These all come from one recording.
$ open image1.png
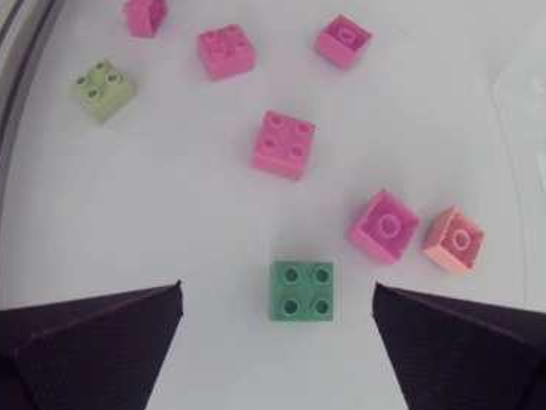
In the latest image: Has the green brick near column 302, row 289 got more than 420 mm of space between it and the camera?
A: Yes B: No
B
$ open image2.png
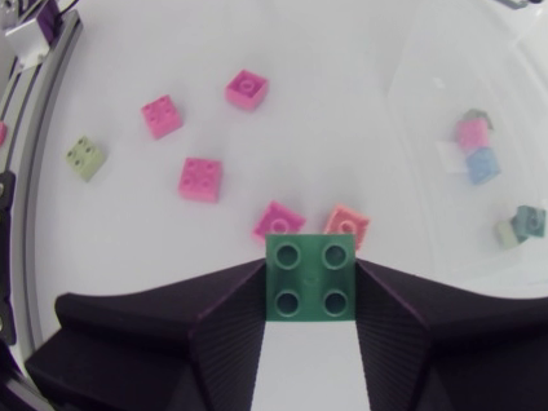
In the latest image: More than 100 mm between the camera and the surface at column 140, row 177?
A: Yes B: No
A
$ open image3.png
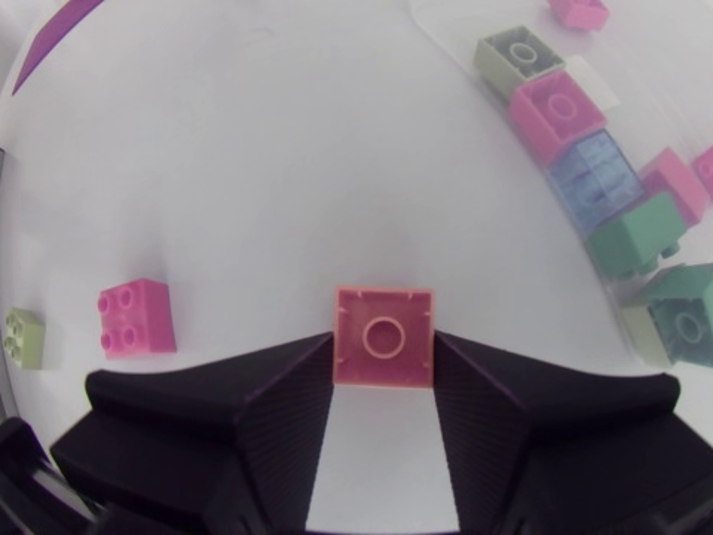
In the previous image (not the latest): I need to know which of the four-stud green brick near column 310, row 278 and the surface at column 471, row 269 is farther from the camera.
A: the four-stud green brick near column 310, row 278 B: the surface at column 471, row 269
B
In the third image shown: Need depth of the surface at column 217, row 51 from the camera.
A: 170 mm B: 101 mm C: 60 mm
A
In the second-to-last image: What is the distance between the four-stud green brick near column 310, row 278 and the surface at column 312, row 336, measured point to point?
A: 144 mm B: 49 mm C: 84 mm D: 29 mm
A
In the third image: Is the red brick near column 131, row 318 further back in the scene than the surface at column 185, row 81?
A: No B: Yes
A
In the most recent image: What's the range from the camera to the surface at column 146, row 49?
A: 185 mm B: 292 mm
A
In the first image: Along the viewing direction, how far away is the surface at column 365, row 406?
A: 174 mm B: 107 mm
A
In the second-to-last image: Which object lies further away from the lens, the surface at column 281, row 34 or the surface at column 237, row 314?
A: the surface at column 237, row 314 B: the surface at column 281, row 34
B
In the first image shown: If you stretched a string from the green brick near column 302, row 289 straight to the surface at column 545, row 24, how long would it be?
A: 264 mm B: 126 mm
A
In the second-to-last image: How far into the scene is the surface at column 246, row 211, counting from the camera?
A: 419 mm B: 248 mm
B
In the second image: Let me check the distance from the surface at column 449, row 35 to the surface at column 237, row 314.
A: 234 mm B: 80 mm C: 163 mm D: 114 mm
A
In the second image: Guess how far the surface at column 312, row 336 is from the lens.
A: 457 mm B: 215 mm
B
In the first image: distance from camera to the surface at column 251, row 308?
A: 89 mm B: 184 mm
B
